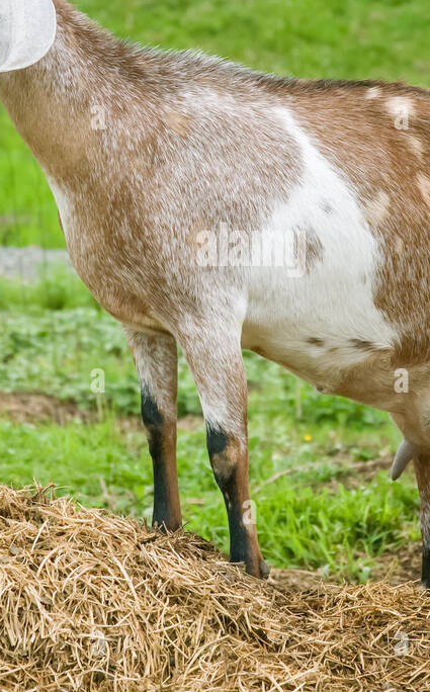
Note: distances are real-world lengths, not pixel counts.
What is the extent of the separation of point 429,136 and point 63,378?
12.0ft

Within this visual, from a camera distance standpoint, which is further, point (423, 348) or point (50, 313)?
point (50, 313)

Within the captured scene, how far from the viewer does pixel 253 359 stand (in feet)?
27.2

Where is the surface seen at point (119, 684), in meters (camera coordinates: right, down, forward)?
(-0.25, 0.88, 3.68)

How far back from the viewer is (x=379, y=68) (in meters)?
13.6

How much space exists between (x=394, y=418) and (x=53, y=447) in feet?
7.47

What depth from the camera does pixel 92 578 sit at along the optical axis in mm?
3846

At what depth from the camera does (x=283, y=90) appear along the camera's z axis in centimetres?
435

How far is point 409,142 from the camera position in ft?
14.3

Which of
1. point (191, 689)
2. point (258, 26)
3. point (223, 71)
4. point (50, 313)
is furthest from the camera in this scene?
point (258, 26)

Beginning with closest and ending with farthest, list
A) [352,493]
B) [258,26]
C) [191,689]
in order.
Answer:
[191,689]
[352,493]
[258,26]

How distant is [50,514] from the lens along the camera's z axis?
13.5 feet

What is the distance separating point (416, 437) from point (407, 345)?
18.2 inches

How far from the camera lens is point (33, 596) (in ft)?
12.3

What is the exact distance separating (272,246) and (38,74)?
832 mm

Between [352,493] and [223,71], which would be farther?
[352,493]

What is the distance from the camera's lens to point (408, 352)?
4.29m

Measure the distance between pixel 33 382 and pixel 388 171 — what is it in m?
3.72

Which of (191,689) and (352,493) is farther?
(352,493)

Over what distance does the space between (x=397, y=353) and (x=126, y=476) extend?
2301 mm

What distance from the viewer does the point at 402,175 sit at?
425cm

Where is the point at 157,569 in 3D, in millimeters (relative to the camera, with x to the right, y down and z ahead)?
(-160, 622, 3943)

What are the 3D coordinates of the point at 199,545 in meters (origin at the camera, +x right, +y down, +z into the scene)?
(-0.04, 0.59, 4.19)
